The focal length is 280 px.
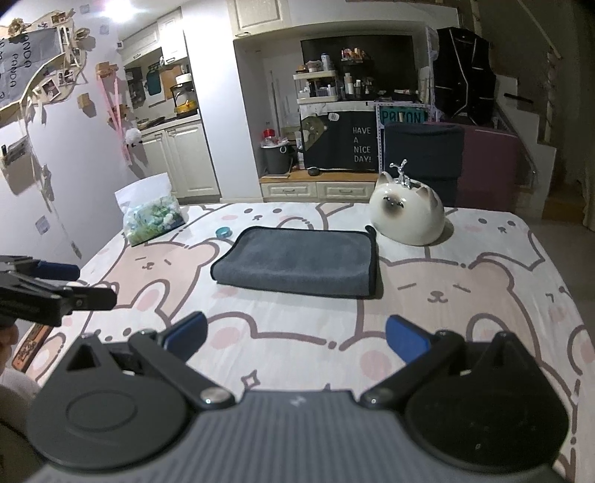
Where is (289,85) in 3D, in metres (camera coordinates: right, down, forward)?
(-0.081, -1.546, 2.226)

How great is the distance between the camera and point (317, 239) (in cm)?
58.2

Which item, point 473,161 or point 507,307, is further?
point 473,161

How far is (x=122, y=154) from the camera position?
1.047 metres

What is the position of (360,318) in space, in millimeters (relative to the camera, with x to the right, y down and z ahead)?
(96, 102, 410)

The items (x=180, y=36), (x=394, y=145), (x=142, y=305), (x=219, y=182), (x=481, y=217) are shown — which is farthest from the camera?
(x=219, y=182)

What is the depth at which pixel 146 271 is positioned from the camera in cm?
58.4

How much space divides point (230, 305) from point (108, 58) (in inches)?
50.02

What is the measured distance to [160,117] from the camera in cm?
251.7

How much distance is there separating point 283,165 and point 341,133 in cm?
59.2

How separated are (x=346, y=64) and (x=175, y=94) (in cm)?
169.1

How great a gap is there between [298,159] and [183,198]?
52.31 inches

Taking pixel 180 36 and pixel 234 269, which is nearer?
pixel 234 269

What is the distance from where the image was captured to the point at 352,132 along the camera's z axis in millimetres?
2006

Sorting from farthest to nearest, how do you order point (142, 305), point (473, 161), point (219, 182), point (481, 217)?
point (219, 182) → point (473, 161) → point (481, 217) → point (142, 305)

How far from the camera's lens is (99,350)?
6.7 cm

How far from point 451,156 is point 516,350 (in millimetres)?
1299

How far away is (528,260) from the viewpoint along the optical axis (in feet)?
1.425

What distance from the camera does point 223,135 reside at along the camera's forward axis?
7.198 feet

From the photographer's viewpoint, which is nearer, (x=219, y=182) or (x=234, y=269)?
(x=234, y=269)

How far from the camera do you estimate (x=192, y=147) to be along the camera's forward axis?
7.722 ft

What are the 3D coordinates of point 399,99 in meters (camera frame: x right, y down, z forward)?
(0.836, -1.260, 1.904)

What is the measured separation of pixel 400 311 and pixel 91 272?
766mm
